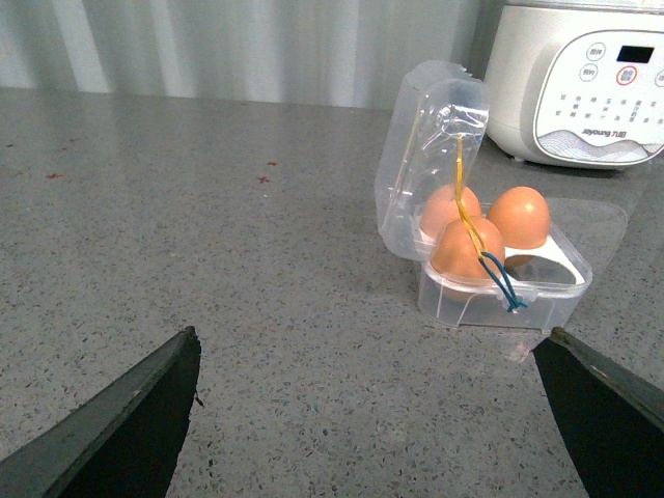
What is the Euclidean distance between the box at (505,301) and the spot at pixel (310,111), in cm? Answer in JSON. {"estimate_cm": 55}
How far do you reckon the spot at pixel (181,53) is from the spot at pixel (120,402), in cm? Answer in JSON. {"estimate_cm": 74}
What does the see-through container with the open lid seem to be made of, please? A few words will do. Clear plastic
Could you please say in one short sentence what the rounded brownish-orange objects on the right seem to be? They appear to be brown eggs.
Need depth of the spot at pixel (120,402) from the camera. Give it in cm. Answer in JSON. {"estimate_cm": 7}
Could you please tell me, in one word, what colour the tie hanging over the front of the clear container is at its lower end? Blue
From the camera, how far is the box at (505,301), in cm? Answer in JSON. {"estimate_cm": 23}
